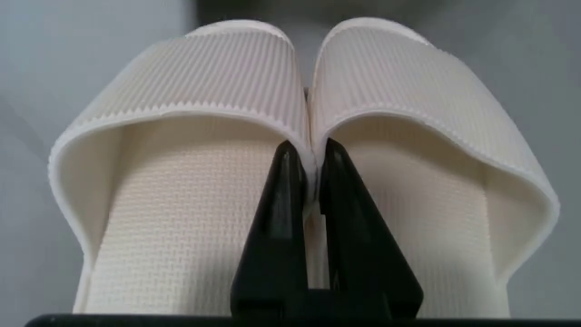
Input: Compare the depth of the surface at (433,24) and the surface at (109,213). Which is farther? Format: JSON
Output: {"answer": "surface at (433,24)"}
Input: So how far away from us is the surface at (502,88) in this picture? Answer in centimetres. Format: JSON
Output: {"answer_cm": 27}
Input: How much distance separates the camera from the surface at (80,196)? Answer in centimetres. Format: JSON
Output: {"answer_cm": 12}
